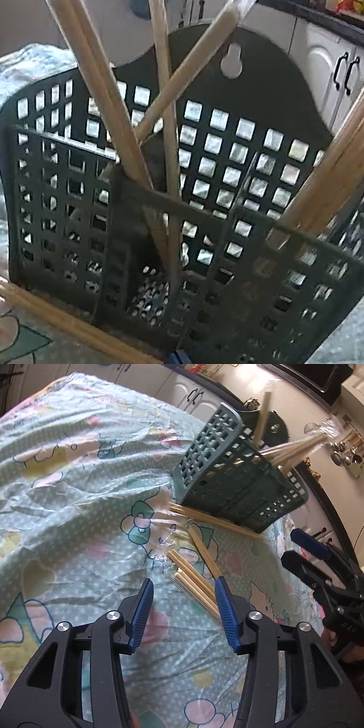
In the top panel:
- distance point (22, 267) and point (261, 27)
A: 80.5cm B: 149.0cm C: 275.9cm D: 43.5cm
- B
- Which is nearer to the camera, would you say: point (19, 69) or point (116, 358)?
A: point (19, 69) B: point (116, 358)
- B
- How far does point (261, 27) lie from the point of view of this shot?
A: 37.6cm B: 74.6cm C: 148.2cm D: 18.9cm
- C
